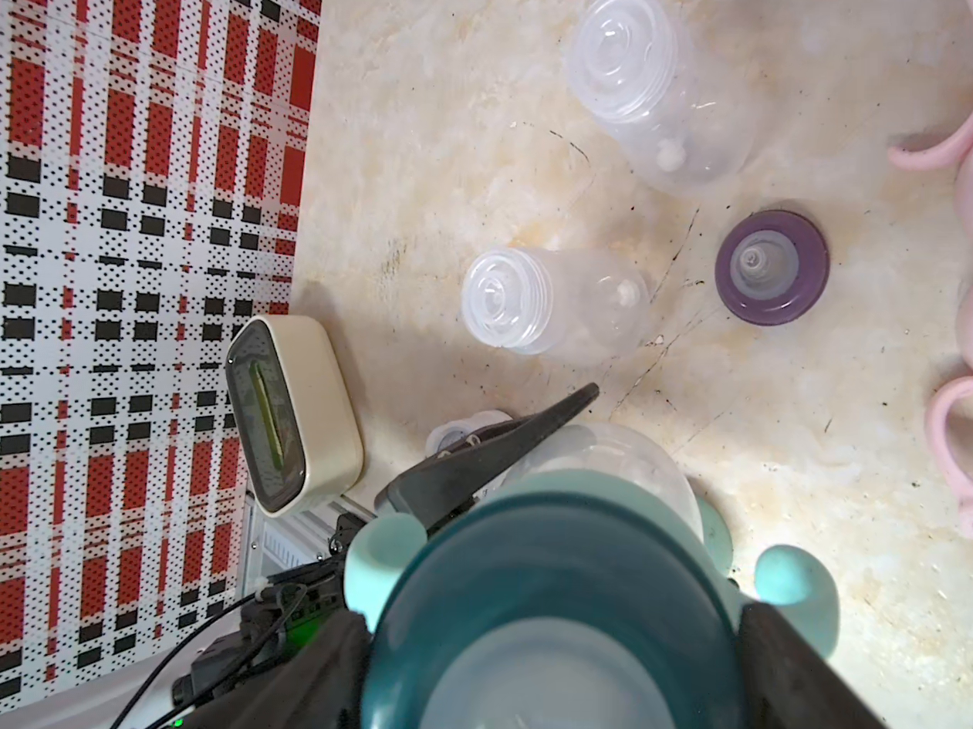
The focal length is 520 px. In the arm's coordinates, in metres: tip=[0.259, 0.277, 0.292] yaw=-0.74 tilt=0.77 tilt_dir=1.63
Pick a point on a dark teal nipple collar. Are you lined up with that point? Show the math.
Dark teal nipple collar: at (555, 584)
Going straight down, the gripper lands at: (806, 463)
Offset right in the picture: about 0.010 m, after correcting for the viewing angle (in raw pixels, the point is left of the landing spot)
Offset up in the picture: about 0.017 m, after correcting for the viewing angle (in raw pixels, the point is below the landing spot)
Picture right, in the arm's axes = (cos(yaw), sin(yaw)) = (cos(-0.74), sin(-0.74)) = (0.738, -0.674)
Picture up, in the arm's axes = (-sin(yaw), cos(yaw)) = (0.674, 0.738)
Move = offset right * picture right + offset up * picture up = 0.010 * (0.738, -0.674) + 0.017 * (0.674, 0.738) = (0.019, 0.006) m
Target = tip + move = (0.259, 0.277) + (0.019, 0.006) = (0.278, 0.283) m
Distance to move = sqrt(0.019^2 + 0.006^2) = 0.01992 m
Lined up (within 0.02 m)? 0.01992 < 0.02, so yes
